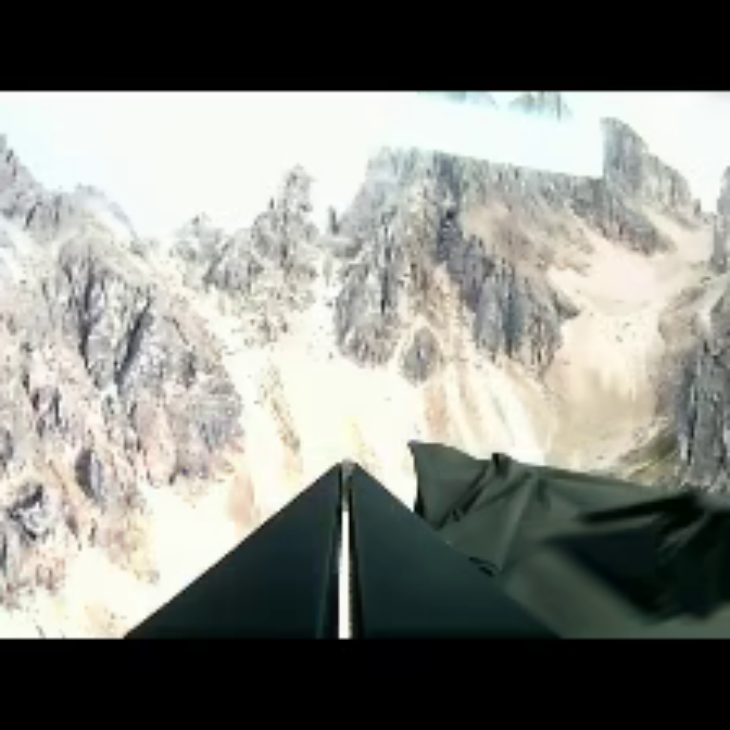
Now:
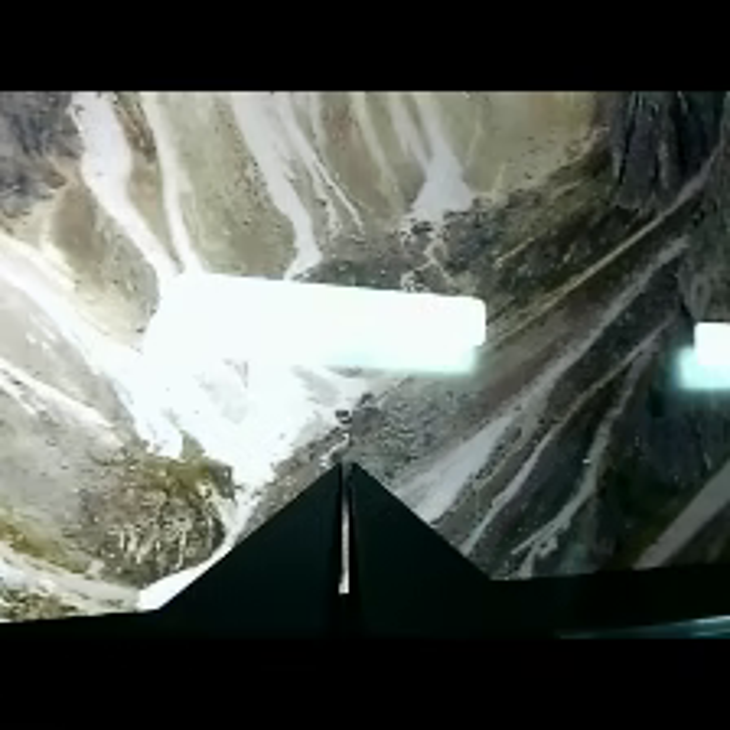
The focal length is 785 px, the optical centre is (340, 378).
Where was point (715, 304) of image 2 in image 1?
out of view
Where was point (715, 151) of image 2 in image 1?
out of view
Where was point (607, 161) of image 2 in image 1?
[674, 444]
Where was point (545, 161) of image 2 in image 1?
[615, 445]
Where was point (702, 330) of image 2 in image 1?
out of view
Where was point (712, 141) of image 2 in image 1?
out of view
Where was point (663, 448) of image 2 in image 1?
out of view
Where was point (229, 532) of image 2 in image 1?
out of view
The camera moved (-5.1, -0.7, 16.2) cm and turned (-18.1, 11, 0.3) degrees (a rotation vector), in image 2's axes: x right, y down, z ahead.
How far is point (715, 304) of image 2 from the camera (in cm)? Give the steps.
In image 1: out of view, so can't triangulate
Estimated depth ~ 72.1 cm
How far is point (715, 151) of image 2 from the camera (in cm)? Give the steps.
In image 1: out of view, so can't triangulate
Estimated depth ~ 74.8 cm
